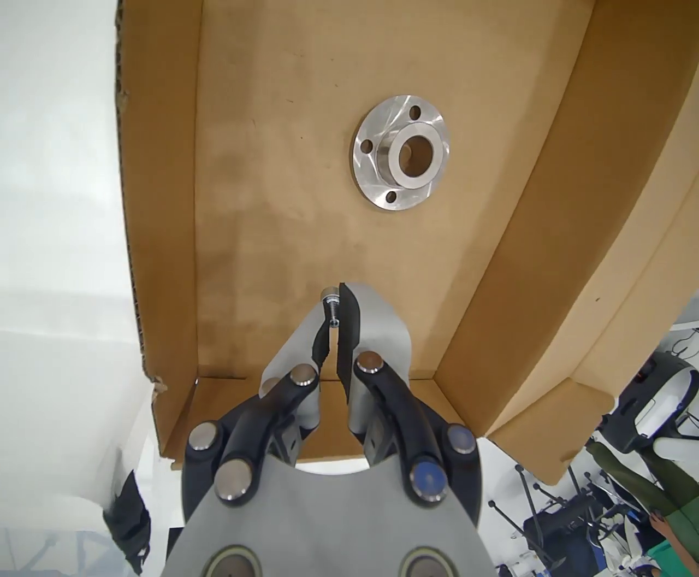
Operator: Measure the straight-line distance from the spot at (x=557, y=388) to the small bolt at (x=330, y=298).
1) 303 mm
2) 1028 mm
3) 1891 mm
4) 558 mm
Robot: 1
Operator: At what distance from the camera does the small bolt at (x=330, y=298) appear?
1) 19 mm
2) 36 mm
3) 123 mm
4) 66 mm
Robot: 3
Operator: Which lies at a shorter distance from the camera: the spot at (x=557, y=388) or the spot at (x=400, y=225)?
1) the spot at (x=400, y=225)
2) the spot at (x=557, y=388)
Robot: 1
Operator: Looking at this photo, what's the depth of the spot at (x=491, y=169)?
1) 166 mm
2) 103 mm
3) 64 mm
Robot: 1
